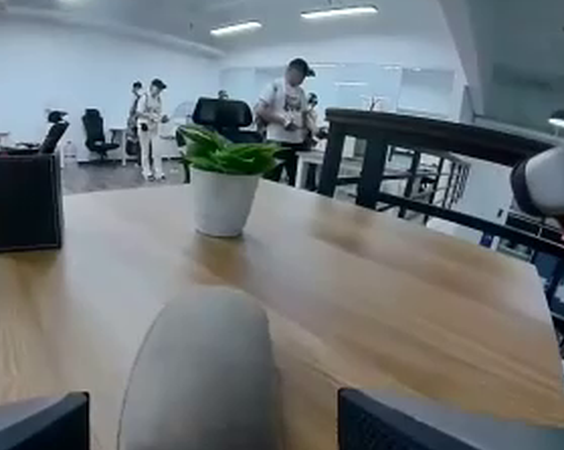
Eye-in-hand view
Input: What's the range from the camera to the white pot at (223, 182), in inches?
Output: 15.6 in.
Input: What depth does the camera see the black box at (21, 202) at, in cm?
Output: 26.8 cm.
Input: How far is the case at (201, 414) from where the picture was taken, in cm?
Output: 10.6 cm.
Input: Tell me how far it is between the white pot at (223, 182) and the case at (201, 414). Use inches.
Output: 12.8 in.
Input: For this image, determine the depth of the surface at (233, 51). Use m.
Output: 5.626 m.
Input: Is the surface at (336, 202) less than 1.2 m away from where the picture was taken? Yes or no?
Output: Yes.
